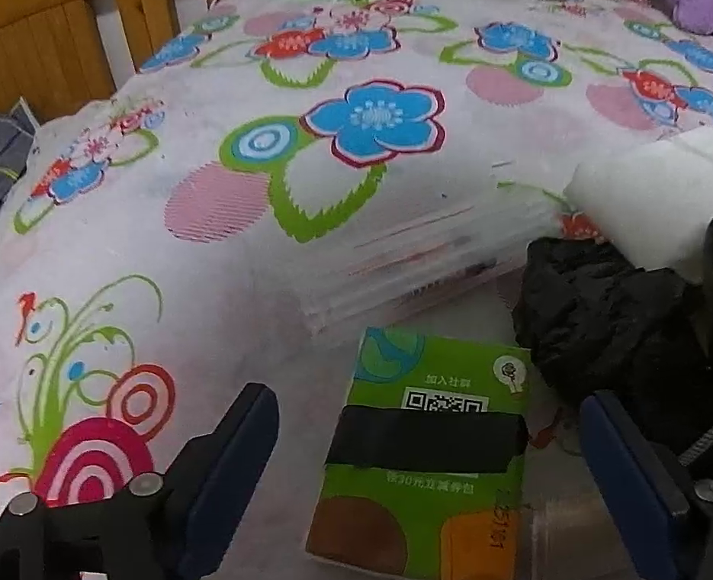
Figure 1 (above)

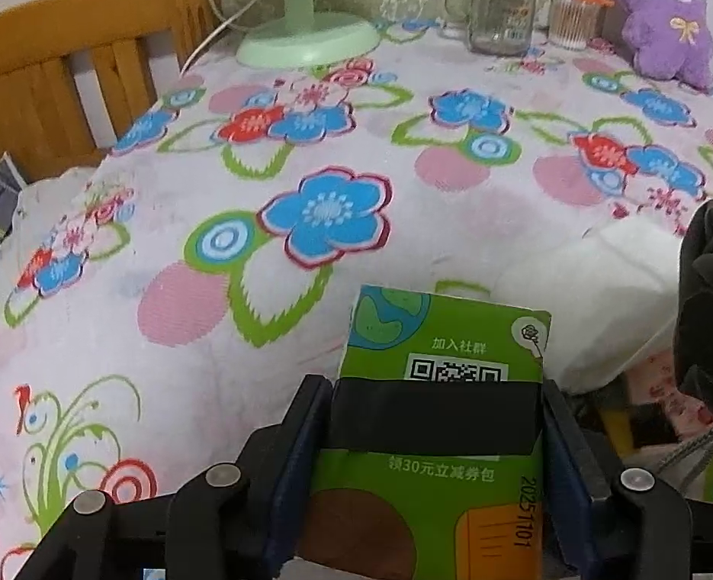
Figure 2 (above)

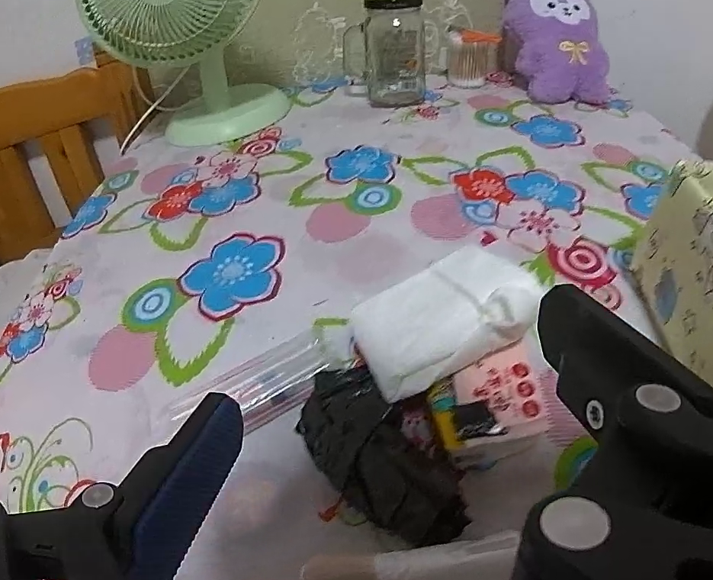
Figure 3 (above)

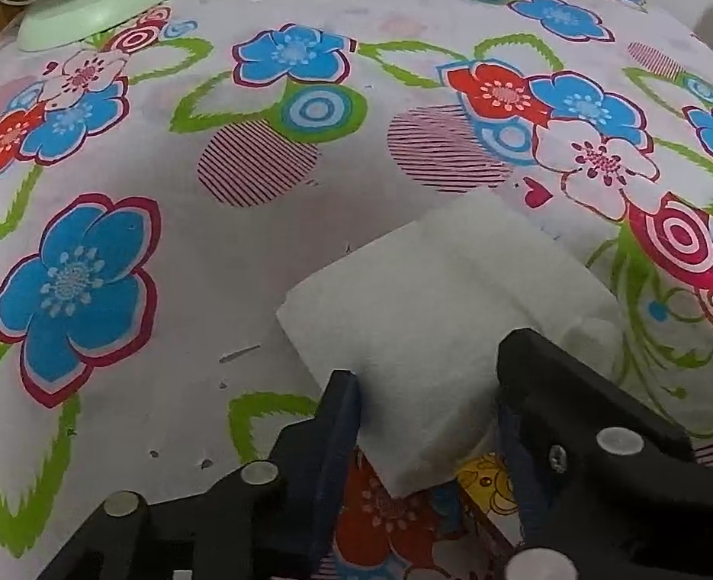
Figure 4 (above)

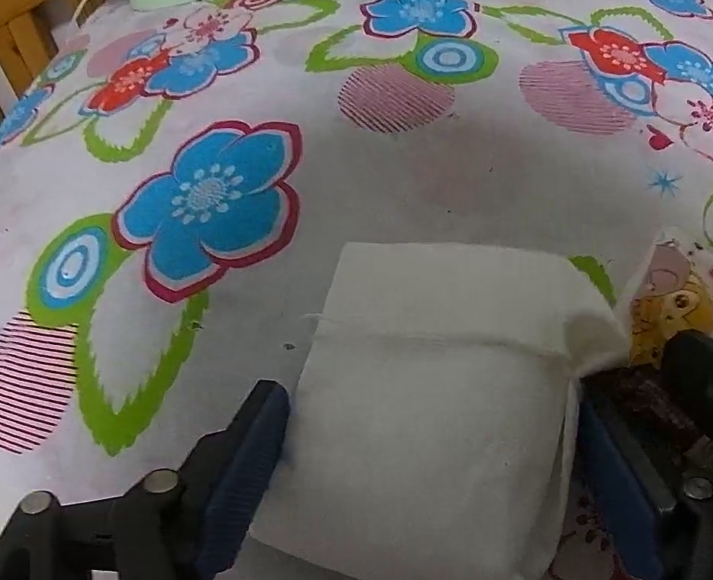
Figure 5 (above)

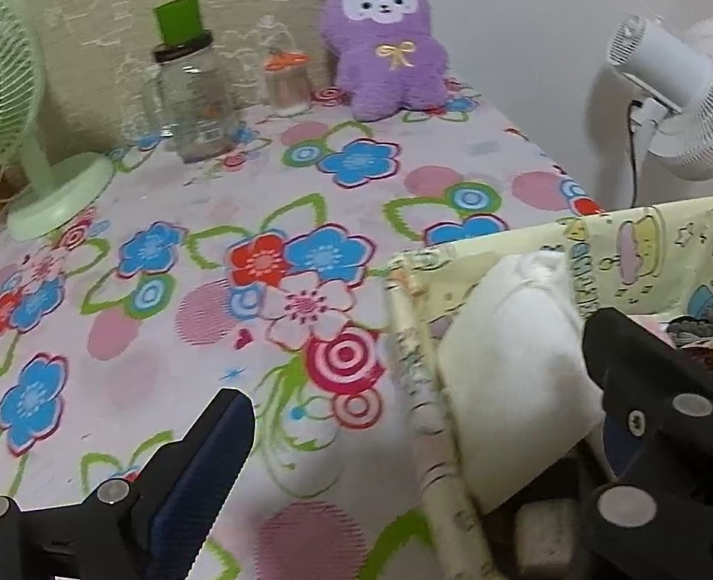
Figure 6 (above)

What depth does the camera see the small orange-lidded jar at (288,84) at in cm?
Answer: about 53.6 centimeters
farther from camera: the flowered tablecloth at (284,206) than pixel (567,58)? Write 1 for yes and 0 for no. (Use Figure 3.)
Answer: 0
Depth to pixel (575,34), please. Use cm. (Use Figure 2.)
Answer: about 49.1 centimeters
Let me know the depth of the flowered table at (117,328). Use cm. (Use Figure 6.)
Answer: about 34.1 centimeters
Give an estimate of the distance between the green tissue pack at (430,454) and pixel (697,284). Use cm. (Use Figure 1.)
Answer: about 9.3 centimeters
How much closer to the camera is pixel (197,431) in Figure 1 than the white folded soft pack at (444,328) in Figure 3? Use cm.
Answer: 5.6 centimeters
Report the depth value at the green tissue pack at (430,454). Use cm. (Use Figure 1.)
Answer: about 11.7 centimeters
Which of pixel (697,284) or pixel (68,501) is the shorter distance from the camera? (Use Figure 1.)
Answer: pixel (697,284)
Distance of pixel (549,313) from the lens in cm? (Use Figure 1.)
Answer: about 14.1 centimeters
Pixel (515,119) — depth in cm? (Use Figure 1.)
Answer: about 25.5 centimeters
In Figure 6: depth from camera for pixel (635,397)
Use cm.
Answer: about 7.3 centimeters
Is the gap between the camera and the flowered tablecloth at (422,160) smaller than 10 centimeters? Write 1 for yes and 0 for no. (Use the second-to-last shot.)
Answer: 0
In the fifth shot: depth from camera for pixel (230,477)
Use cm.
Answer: about 8.3 centimeters
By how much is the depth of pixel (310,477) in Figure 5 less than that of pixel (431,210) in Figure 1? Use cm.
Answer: 10.7 centimeters
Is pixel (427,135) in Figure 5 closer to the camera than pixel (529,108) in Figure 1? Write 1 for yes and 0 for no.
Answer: 1
